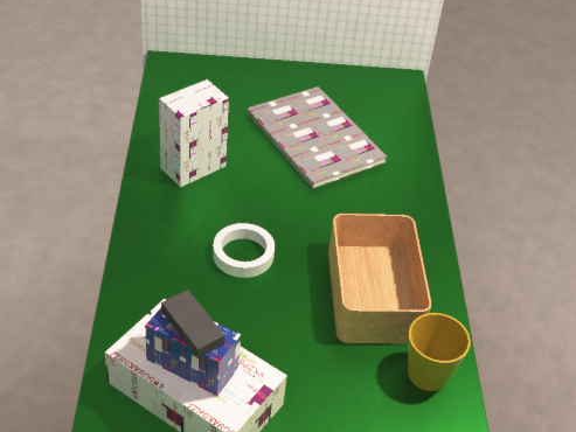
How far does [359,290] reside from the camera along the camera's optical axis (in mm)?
1519

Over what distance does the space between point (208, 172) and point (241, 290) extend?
283 mm

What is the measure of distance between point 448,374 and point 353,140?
1.897 ft

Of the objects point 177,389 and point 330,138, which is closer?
point 177,389

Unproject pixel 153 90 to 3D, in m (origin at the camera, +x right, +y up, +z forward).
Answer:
(-0.270, 0.253, 1.862)

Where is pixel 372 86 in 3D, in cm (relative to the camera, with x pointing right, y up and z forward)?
(17.7, 27.2, 193.1)

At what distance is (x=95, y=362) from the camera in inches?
54.44

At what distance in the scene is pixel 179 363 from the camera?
1266 mm

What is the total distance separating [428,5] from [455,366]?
2.780 ft

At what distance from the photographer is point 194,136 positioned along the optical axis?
1.605 m

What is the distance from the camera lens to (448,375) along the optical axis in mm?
1357

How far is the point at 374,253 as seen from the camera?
5.185ft

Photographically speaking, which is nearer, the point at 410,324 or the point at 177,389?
the point at 177,389

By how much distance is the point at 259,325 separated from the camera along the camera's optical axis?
57.30 inches

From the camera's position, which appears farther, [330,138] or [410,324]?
[330,138]

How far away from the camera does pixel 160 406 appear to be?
1301 millimetres

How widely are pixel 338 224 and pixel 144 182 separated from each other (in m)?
0.370
